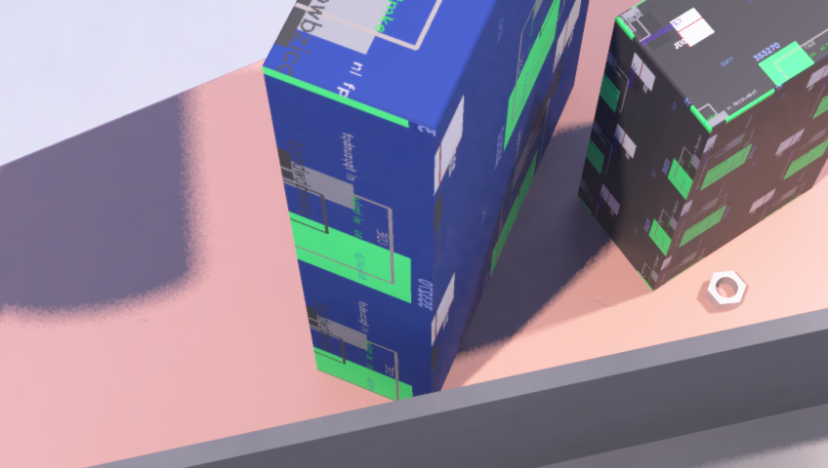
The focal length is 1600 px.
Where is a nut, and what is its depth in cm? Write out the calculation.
Pixel: (727, 280)
Edge pixels: (717, 309), (732, 271)
Span in the image = √((732 - 717)² + (309 - 271)²) = 41 px
True span ≈ 2.0 cm
Depth = focal length × true span / span in the image = 1600 × 2.0 / 41 = 78.0 cm
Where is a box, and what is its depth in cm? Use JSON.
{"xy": [705, 125], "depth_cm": 61.3}
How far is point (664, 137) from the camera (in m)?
0.65
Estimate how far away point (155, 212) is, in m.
0.78
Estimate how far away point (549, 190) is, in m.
0.79
